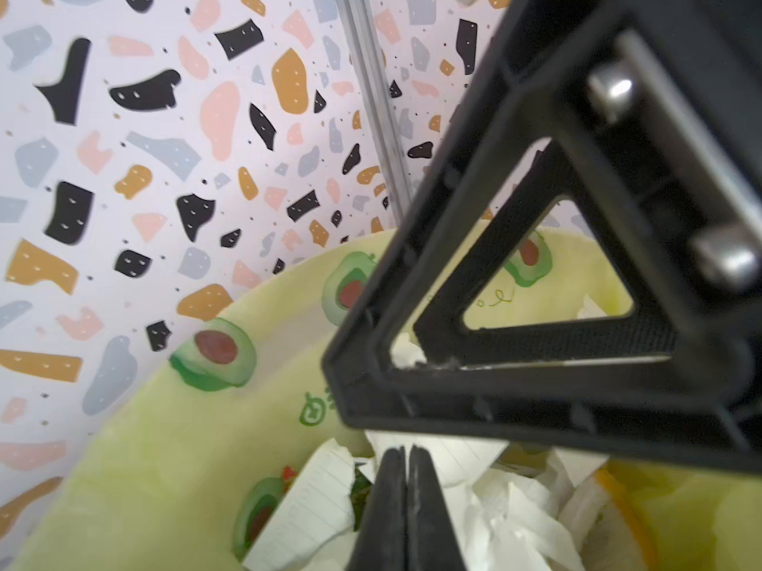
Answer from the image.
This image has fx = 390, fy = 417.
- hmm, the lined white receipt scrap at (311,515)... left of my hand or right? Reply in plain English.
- With the gripper as reference, the lined white receipt scrap at (311,515) sits to the left.
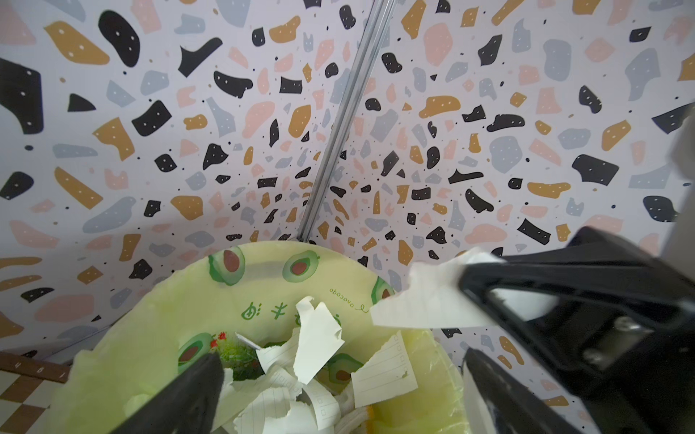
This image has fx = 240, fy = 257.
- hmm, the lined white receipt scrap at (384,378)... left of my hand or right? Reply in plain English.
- With the gripper as reference, the lined white receipt scrap at (384,378) sits to the right.
